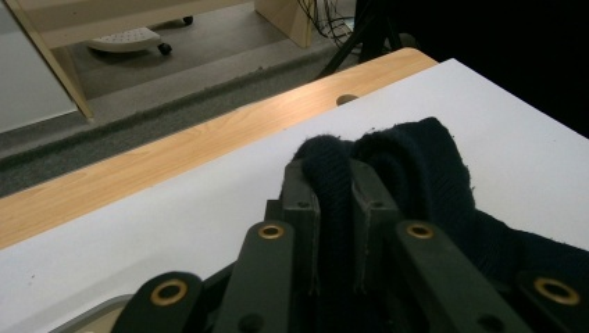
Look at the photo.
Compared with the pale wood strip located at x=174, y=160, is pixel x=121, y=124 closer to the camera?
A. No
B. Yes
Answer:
A
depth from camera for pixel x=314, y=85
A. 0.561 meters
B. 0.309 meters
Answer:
A
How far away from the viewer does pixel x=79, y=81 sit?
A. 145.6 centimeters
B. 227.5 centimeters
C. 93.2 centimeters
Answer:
A
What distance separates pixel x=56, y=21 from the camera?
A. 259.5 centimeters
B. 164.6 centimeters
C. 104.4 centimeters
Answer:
C
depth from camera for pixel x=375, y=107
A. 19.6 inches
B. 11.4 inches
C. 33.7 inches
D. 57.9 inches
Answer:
A
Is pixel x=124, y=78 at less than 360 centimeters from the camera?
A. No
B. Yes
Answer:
B
